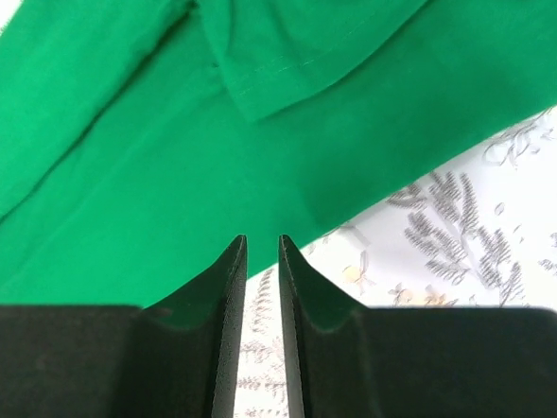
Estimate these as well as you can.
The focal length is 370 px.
(1) The flowery cloth at [471, 235], relative to the gripper: left side or right side?
Solution: right
(2) Is the green t-shirt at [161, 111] right of the gripper or left of it?
Solution: left
(3) if the hand moves 23 cm straight ahead, does it still fall short of the green t-shirt
(Y/N)
Solution: N.
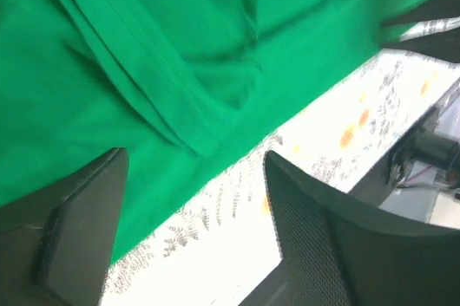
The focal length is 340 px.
(4) The green cloth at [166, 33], relative to the gripper: left side or right side?
Solution: left
(5) if the hand moves 13 cm straight ahead, does it still fall short of the green cloth
(Y/N)
Solution: N.
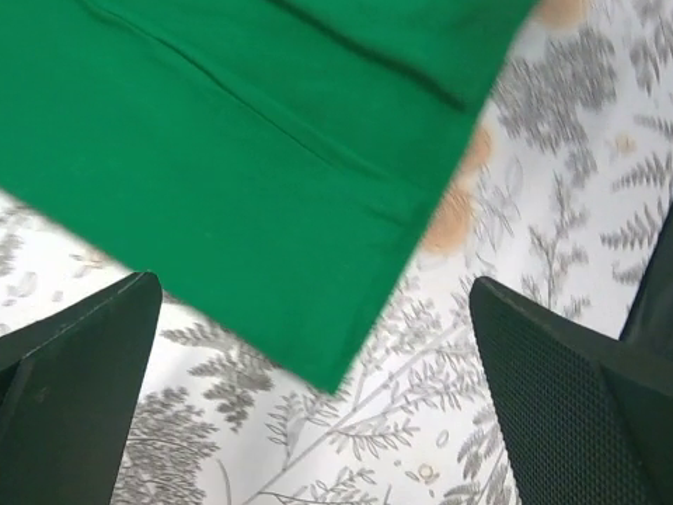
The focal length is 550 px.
(6) The green cloth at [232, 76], relative to the gripper: left side or right side?
Solution: left
(7) if the hand moves 30 cm straight ahead, does it still fall short of the green cloth
(Y/N)
Solution: N.
